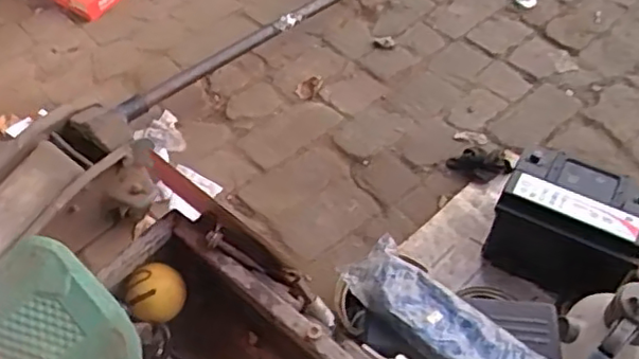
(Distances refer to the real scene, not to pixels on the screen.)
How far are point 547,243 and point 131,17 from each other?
3.940ft

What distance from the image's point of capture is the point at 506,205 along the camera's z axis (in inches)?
44.94

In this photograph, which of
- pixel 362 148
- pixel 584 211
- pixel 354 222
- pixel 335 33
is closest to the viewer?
pixel 584 211

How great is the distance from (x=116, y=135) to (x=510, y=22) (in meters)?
1.055

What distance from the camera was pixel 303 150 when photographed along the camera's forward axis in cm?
143.3

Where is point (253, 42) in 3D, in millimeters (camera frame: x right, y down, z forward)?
(-157, -327, 1569)

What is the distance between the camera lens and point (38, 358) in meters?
0.330

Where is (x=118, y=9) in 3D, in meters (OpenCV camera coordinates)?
(-0.543, -0.460, 1.755)

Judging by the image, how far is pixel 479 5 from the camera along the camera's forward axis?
1.827 meters

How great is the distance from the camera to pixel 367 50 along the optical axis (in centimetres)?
166.7

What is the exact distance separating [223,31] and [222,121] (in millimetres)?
302

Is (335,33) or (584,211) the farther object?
(335,33)

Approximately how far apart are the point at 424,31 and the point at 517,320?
96.6 cm

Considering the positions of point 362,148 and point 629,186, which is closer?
point 629,186

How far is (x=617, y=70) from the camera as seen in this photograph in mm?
1580

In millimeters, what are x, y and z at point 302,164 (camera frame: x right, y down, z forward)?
(-37, -32, 1416)

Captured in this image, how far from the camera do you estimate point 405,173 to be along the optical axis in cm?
140.4

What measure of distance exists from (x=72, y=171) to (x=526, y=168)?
0.836m

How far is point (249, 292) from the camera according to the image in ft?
1.301

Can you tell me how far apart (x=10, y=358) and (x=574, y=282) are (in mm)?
998

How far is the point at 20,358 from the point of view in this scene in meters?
0.328

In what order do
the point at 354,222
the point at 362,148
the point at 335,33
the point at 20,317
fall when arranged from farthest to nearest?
the point at 335,33, the point at 362,148, the point at 354,222, the point at 20,317

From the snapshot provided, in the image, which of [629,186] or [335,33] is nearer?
[629,186]
